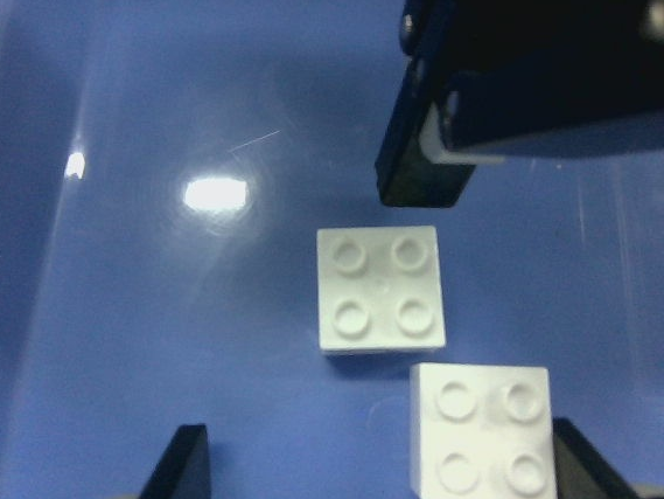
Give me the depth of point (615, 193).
16.7cm
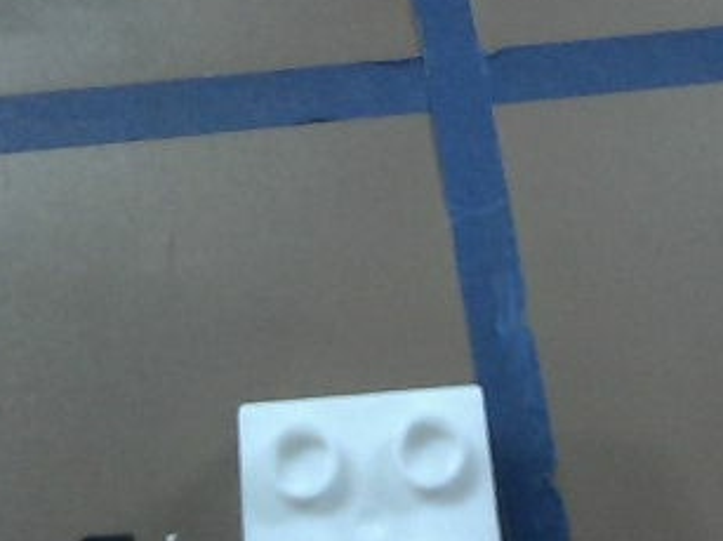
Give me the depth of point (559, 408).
16.5cm
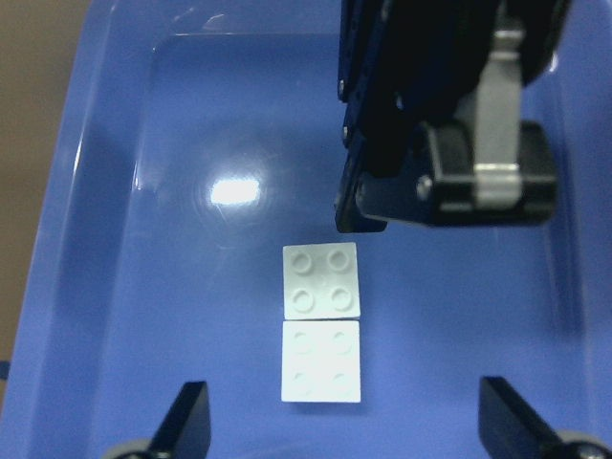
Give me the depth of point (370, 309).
20.3cm
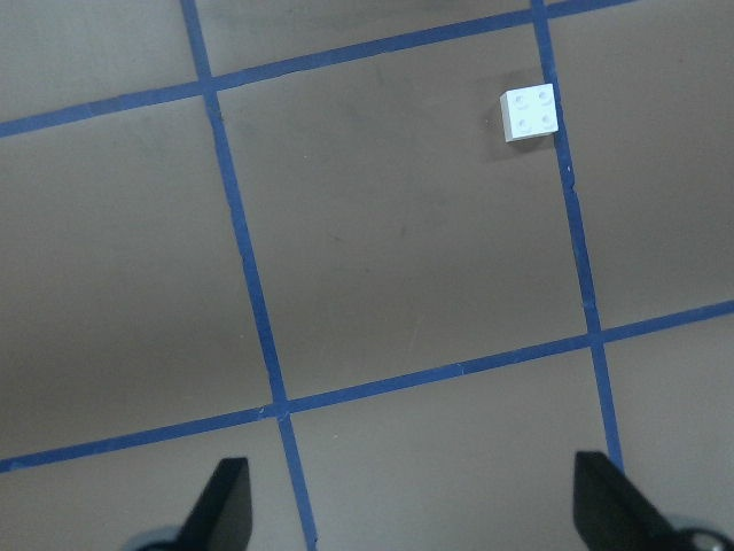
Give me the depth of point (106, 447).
39.4cm
